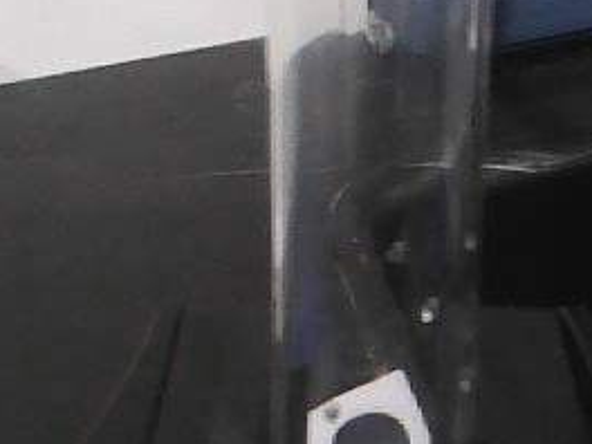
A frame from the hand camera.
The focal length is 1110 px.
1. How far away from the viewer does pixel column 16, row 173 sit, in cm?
about 52.4 centimeters
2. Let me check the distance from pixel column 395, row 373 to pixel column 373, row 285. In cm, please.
about 0.8 centimeters
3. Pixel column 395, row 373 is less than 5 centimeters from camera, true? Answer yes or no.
no
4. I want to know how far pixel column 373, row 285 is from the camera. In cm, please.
about 9.8 centimeters
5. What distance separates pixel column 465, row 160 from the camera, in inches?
about 3.7 inches
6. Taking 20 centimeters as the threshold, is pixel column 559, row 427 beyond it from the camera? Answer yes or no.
no
